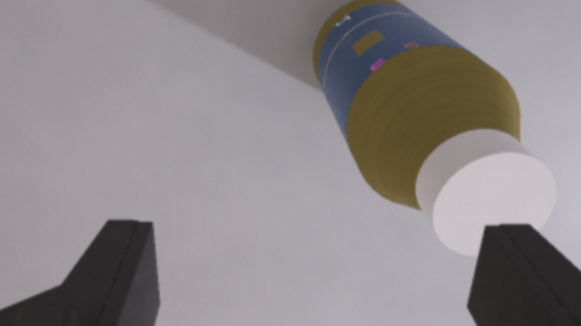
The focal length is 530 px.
Q1. Range to the surface at (x=311, y=85)?
A1. About 24.7 cm from the camera.

Q2. Of the two, the bottle at (x=430, y=123) and the surface at (x=365, y=52), which one is farther back?
A2. The surface at (x=365, y=52) is more distant.

Q3. What's the camera depth reading for the surface at (x=36, y=238)?
A3. Approximately 27.0 cm.

